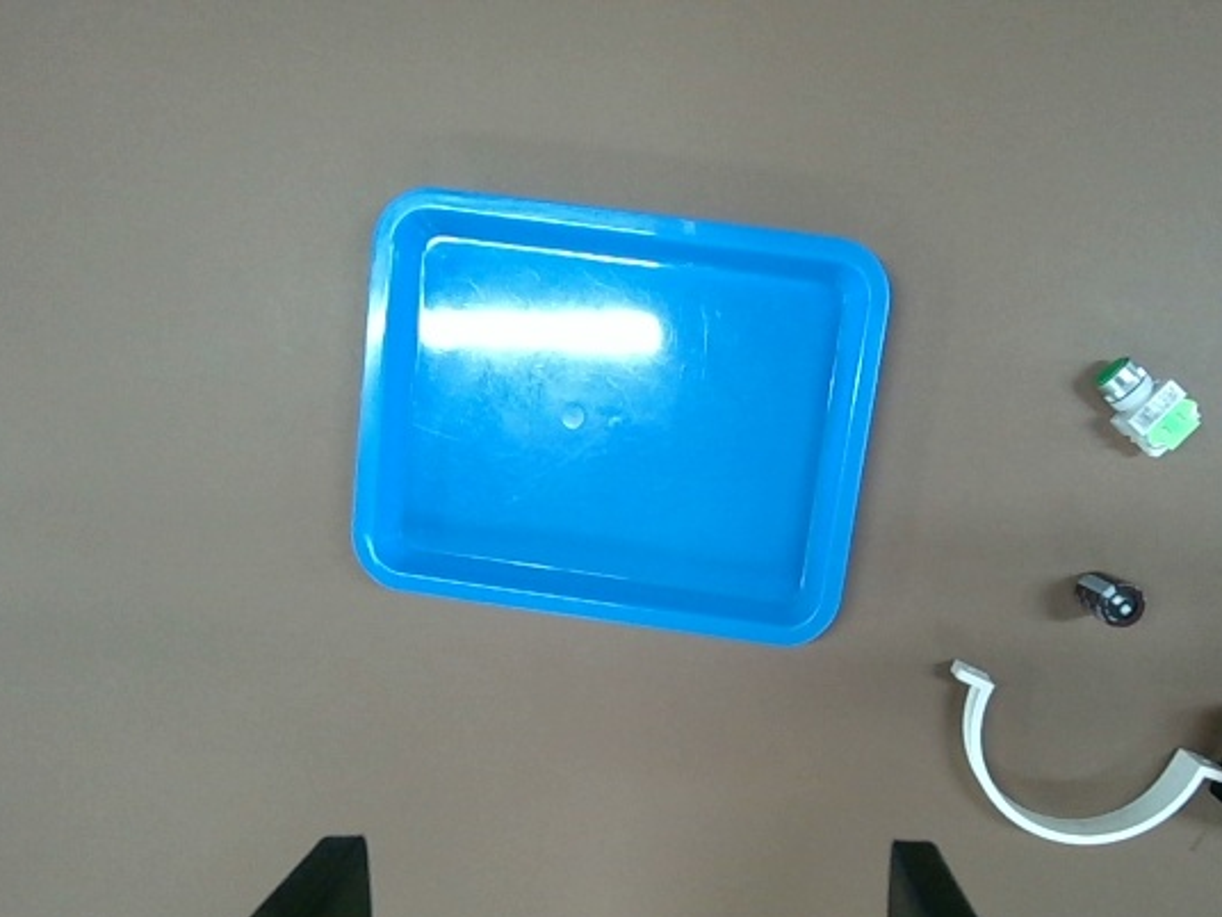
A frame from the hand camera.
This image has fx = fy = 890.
Judging by the image, how wide do you think the blue tray is? In cm, please.
Answer: About 33.2 cm
